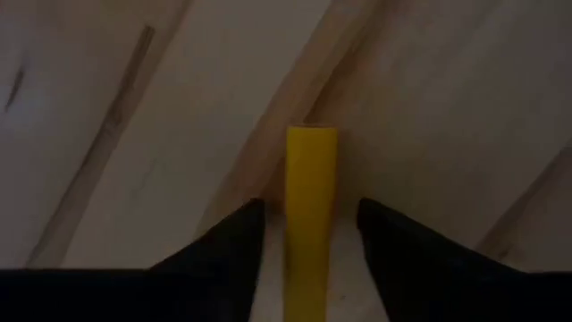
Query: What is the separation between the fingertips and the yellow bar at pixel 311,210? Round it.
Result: 3 centimetres.
